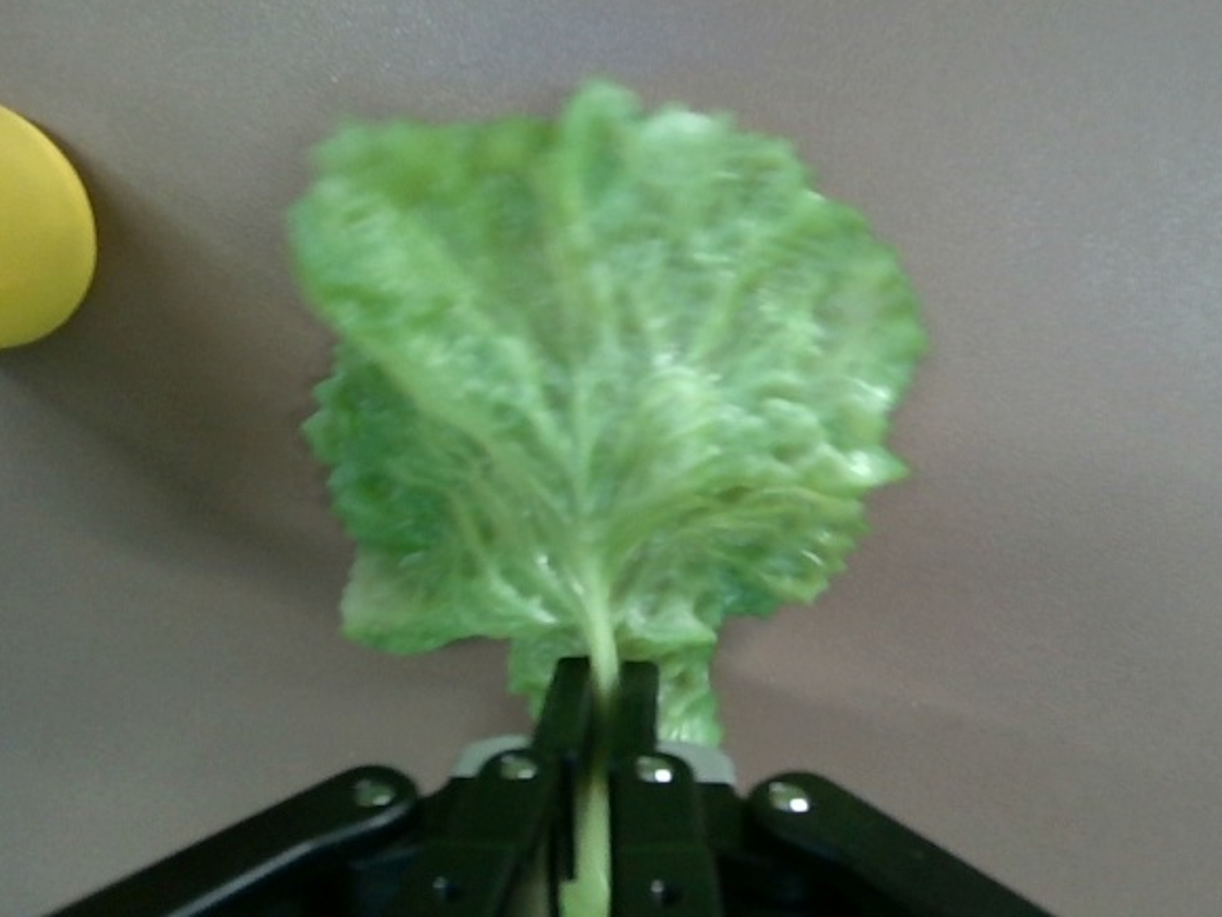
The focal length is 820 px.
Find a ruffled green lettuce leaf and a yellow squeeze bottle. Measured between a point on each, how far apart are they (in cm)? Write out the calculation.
Ruffled green lettuce leaf: at (599, 414), depth ≈ 14.7 cm
Yellow squeeze bottle: at (28, 222), depth ≈ 13.7 cm
Offset in the image plane ≈ 10.1 cm
Depth offset = 14.7 − 13.7 = 1.0 cm
Distance = √(offset in the image plane² + depth offset²) = √(10.1² + 1.0²) = 10.1 cm
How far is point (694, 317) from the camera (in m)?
0.149
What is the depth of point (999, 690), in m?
0.180
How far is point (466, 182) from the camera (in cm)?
14.7
